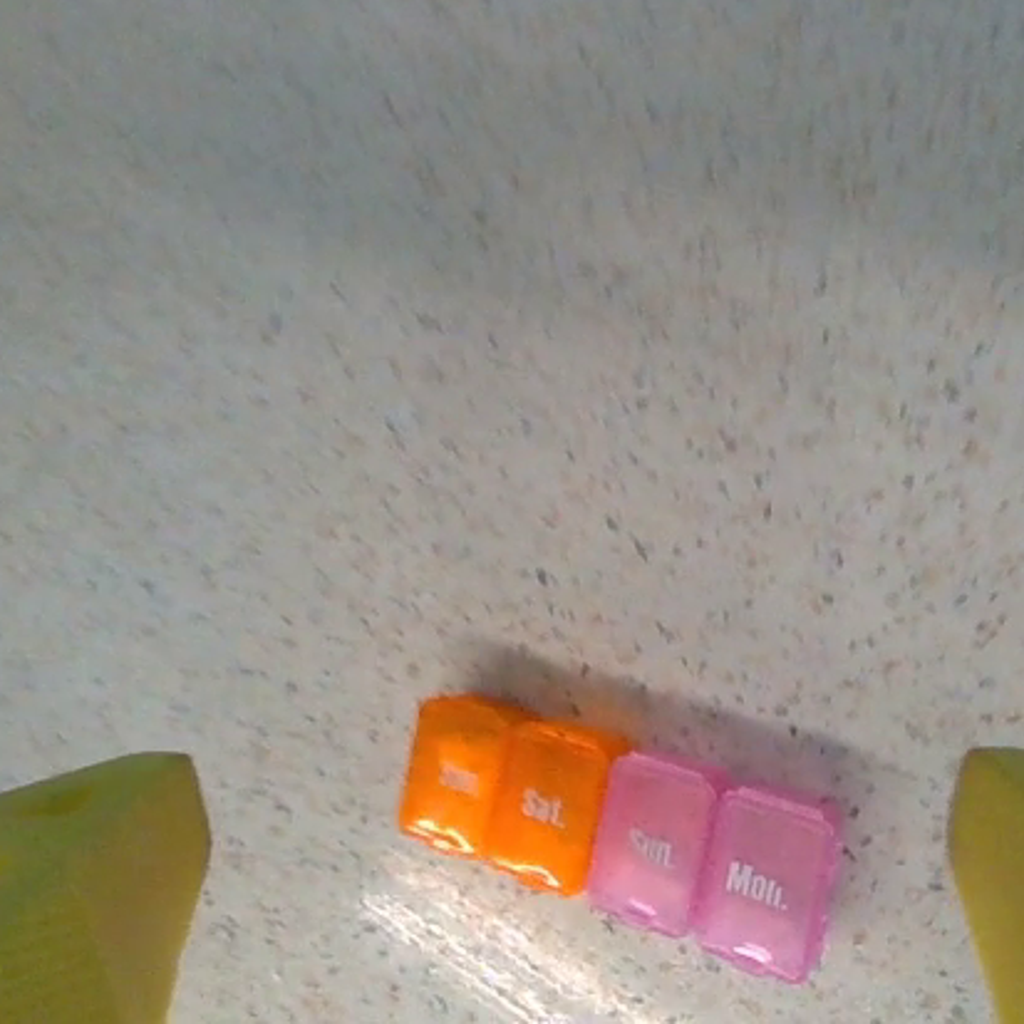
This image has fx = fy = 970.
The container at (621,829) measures 1.5 in across.
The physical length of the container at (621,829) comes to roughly 4.5 in.
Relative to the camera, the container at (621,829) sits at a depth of 9.5 in.
